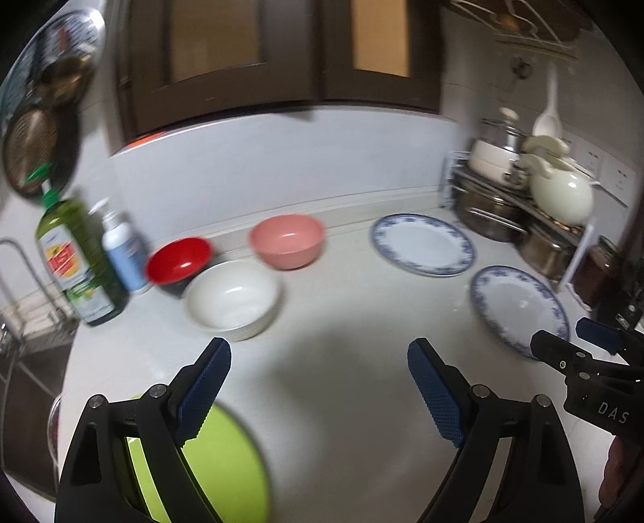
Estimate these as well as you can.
the point at column 488, row 156 depth value: 39.1 centimetres.
farthest of the point at column 270, row 476 and the point at column 452, row 120: The point at column 452, row 120.
which nearer the point at column 442, row 217 or the point at column 205, row 328: The point at column 205, row 328.
depth at the point at column 446, row 149: 49.0 centimetres.
distance camera to the point at column 412, row 80: 41.5 centimetres.
